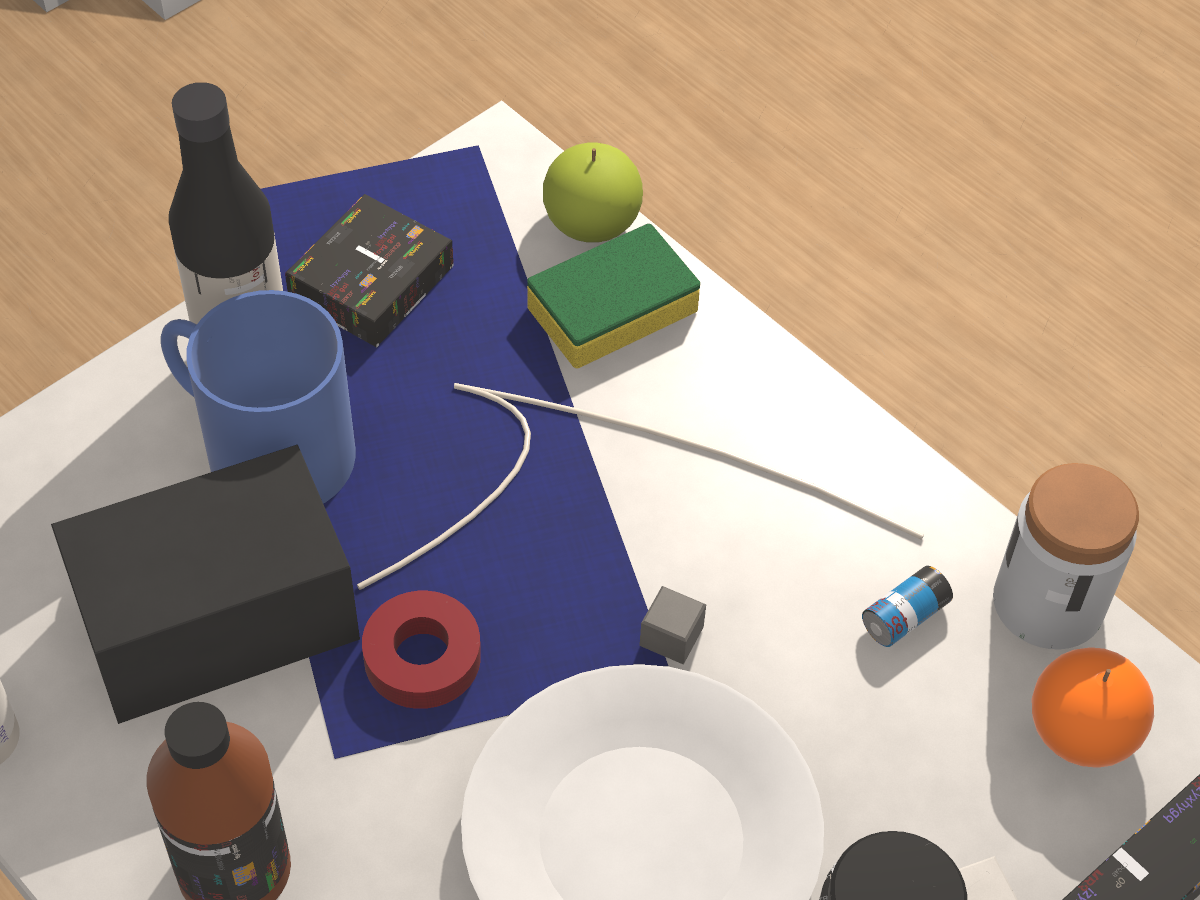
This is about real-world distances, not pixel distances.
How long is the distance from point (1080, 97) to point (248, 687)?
1.518 meters

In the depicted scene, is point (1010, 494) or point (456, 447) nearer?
point (456, 447)

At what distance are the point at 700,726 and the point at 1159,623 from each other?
3.081 feet

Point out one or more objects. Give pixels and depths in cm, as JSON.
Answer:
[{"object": "mug", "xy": [268, 371], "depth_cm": 131.0}, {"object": "box", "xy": [209, 582], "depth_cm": 116.3}]

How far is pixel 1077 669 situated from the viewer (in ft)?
3.833

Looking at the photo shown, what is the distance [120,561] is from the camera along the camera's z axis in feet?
3.838

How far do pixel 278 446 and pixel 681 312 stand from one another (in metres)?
0.296

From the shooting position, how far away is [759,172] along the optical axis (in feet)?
7.664

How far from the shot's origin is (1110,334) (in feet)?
7.257

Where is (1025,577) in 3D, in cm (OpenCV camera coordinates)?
(24.2, 7.3, 119.9)

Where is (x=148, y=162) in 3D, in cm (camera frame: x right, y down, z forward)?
(-49.8, -31.7, 232.3)

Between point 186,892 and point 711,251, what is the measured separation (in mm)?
1275

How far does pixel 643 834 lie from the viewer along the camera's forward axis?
116.4 cm

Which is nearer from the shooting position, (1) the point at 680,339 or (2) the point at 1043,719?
(2) the point at 1043,719

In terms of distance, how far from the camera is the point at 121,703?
1184 mm

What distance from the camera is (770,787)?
1.173 metres

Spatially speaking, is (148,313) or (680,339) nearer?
(680,339)

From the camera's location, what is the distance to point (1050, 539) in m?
1.164
